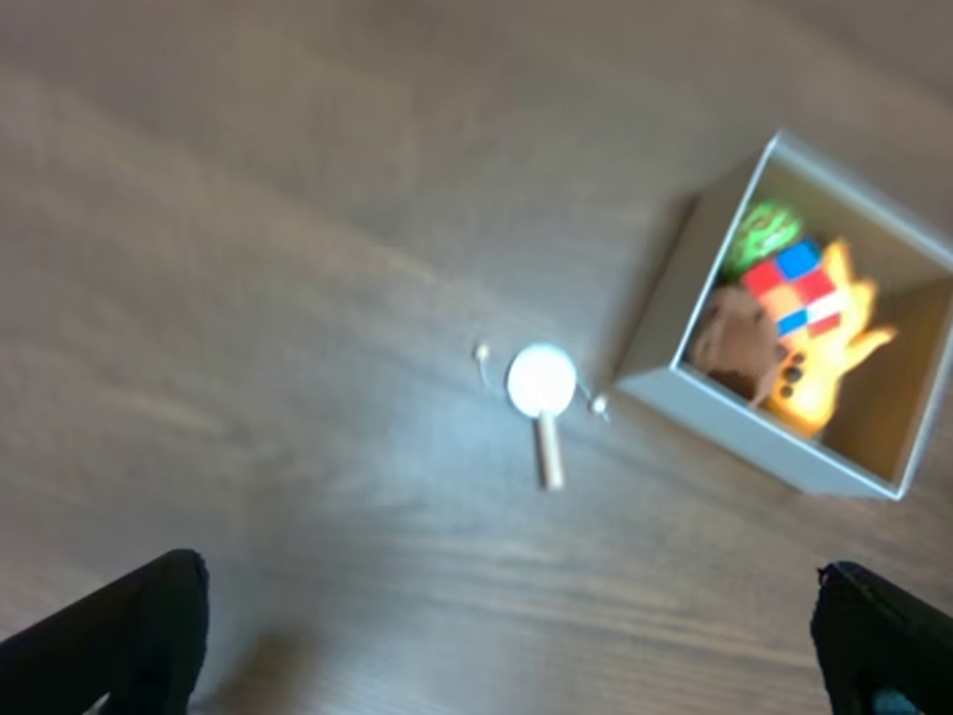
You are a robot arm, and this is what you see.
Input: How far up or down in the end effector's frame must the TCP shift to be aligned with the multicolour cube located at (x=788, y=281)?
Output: down: 8.6 cm
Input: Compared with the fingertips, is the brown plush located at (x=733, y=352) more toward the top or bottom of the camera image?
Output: top
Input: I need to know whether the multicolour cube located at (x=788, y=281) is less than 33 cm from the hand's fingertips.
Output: nope
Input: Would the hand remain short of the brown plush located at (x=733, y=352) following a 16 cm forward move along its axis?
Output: yep
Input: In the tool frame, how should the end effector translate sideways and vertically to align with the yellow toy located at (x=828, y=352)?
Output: right: 22.6 cm; down: 13.7 cm
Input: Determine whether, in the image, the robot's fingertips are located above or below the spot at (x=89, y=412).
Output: below
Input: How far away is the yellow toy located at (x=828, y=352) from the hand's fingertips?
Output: 44.6 cm
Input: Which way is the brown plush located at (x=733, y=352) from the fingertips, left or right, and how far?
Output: right: 13.6 cm
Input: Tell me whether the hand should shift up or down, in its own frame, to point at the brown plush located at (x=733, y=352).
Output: down
